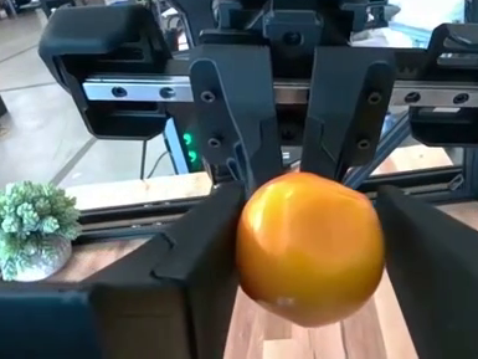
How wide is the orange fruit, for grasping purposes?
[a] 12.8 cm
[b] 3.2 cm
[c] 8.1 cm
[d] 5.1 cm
b
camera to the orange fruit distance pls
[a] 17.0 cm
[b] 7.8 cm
b
